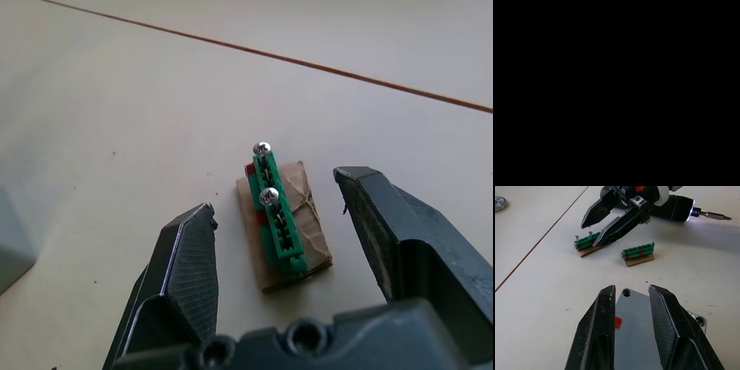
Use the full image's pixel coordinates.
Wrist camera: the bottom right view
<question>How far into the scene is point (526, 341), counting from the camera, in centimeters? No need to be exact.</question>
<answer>Point (526, 341) sits about 16 centimeters away.</answer>
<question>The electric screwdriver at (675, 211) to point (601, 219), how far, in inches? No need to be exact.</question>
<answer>About 5 inches.</answer>
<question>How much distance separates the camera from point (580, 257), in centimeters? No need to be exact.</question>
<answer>About 23 centimeters from the camera.</answer>
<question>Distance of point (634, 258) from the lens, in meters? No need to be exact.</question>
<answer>The camera is 0.22 meters from point (634, 258).</answer>
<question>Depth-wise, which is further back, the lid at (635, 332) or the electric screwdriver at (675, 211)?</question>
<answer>The electric screwdriver is the more distant one.</answer>
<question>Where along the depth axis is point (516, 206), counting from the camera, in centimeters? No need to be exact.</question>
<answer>Approximately 31 centimeters.</answer>
